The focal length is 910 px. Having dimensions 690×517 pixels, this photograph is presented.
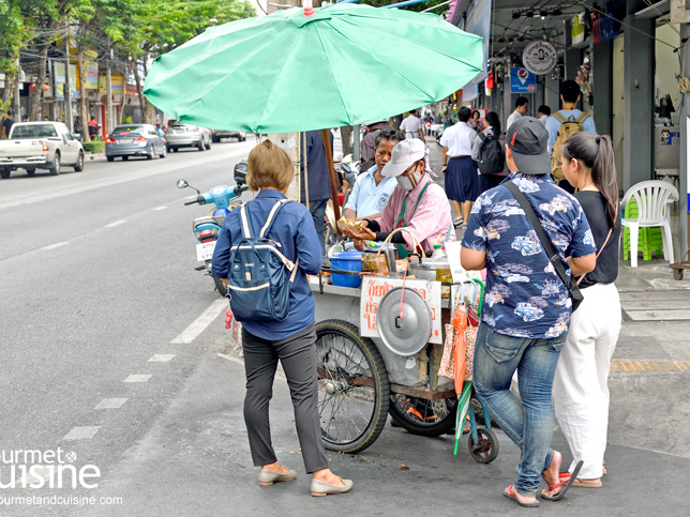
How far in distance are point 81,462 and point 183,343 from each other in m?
2.82

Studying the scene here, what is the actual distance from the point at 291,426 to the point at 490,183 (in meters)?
8.24

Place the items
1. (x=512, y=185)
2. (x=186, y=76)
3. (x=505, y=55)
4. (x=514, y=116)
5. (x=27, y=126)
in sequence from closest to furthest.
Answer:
1. (x=512, y=185)
2. (x=186, y=76)
3. (x=514, y=116)
4. (x=505, y=55)
5. (x=27, y=126)

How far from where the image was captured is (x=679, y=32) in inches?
426

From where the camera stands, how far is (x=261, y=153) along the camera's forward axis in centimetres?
453

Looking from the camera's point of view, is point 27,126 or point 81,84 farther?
point 81,84

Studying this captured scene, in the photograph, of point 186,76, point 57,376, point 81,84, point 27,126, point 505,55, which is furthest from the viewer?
point 81,84

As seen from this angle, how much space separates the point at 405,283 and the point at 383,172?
3.25 feet

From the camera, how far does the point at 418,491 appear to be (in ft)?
15.2

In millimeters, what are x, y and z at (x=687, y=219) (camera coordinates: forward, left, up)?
(9625, -3625, 408)

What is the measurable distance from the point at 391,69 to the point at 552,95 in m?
19.0

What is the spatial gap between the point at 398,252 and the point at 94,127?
43.6m

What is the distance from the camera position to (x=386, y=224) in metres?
5.84

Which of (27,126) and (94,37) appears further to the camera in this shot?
(94,37)

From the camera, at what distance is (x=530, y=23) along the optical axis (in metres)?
17.6

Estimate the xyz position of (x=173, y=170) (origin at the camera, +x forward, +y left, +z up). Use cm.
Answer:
(3052, 575, 294)

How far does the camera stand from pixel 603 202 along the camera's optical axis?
14.9 ft

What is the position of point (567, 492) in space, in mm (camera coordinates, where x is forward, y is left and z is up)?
(4559, -1114, -1176)

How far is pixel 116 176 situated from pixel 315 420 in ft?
83.1

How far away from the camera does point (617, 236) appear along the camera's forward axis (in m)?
4.60

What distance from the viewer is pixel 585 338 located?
4.48 meters

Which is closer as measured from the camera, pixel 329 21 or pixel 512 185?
pixel 512 185

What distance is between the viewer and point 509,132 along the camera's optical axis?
14.3 feet
